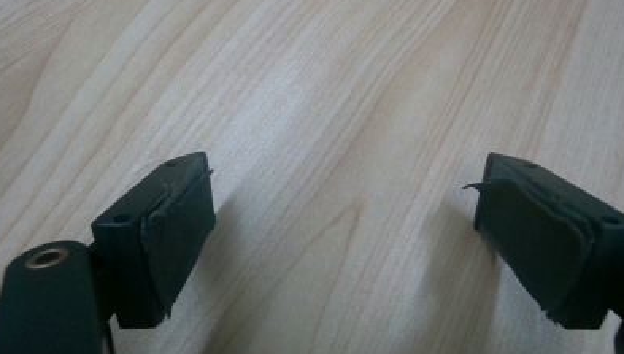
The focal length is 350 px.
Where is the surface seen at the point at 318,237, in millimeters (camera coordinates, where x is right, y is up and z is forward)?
(2, -18, 100)

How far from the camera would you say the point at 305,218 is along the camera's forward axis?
10.3cm

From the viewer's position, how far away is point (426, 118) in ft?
0.385

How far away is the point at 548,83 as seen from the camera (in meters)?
0.123

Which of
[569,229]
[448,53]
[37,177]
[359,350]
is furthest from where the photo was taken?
[448,53]

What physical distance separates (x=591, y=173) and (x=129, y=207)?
131 mm

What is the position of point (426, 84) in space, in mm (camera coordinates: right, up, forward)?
(41, 33, 123)

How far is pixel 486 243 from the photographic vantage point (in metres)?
0.099

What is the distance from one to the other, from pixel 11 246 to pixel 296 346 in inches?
3.40

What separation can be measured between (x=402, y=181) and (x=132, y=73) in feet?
0.341

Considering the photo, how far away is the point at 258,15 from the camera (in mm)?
140

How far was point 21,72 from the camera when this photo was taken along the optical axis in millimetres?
129

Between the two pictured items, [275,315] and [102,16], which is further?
[102,16]

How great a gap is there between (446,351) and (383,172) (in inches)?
2.07

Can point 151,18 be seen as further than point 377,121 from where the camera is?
Yes

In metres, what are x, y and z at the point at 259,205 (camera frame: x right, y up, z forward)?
(-0.016, -0.009, 0.104)

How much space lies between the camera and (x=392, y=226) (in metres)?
0.101

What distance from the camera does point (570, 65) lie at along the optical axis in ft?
0.415

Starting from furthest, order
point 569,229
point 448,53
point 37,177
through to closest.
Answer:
point 448,53, point 37,177, point 569,229

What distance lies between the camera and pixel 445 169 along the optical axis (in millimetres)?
109
